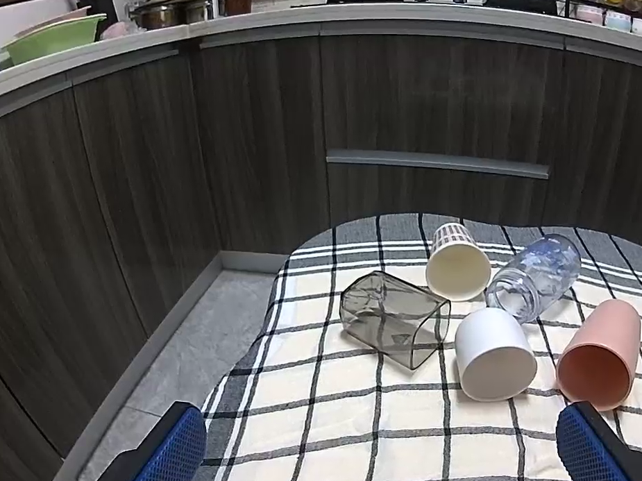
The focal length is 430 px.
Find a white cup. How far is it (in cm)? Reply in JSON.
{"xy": [494, 353], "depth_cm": 33.3}
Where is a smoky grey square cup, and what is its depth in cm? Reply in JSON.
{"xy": [393, 318], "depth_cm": 38.0}
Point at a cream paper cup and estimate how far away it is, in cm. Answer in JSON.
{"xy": [457, 262], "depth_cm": 46.4}
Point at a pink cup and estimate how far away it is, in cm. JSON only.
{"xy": [600, 366], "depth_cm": 36.2}
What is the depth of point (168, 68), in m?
0.885
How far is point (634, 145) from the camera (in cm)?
91.8
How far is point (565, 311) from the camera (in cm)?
46.8
